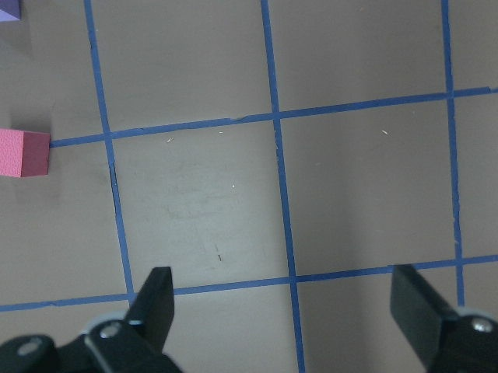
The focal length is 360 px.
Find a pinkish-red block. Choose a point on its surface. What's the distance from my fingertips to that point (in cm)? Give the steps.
Where the fingertips would meet: pixel (281, 273), depth ≈ 15.9 cm
Pinkish-red block: pixel (23, 154), depth ≈ 46.3 cm
Forward = object depth − fingertip depth = 46.3 − 15.9 = 30.4 cm
Right of the fingertips ≈ -30.7 cm
Down from the fingertips ≈ -7.8 cm
Total distance = √(forward² + right² + down²) = √(30.4² + (-30.7)² + (-7.8)²) = 43.9 cm
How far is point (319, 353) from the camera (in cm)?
54.7
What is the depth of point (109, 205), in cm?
52.8
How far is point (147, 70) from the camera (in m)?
0.505
